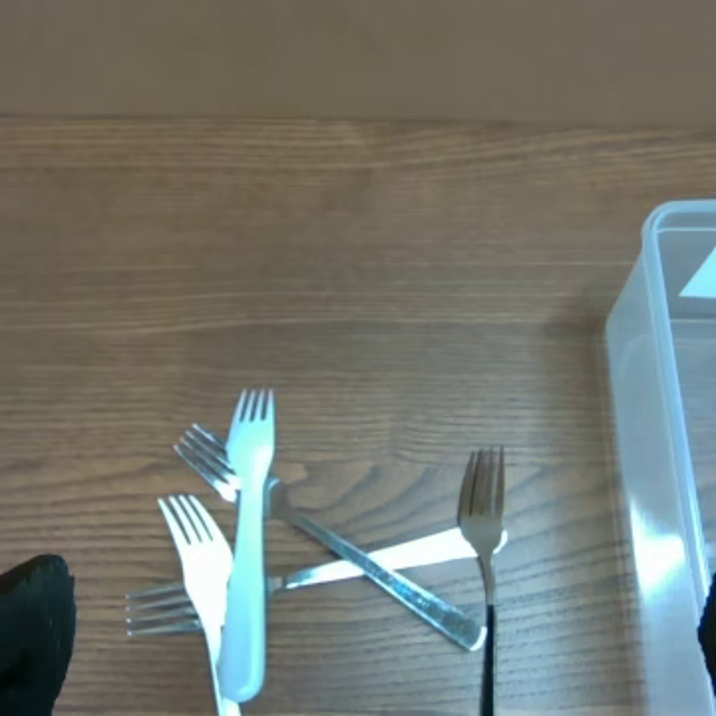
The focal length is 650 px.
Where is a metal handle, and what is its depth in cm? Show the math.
Position in the image: (444, 617)
Endpoints: (284, 511), (483, 643)
Size in pixels = sqrt((483 - 284)**2 + (643 - 511)**2) = 239 px
Real size ~ 12.3 cm
Distance from the camera = focal length * real size / size in pixels = 650 * 12.3 / 239 = 33.5 cm
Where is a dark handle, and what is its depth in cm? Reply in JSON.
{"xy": [490, 649], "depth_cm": 32.2}
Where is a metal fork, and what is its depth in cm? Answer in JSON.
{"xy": [480, 510], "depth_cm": 35.1}
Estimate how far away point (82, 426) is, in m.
0.37
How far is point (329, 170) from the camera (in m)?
0.45
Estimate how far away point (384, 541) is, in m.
0.34
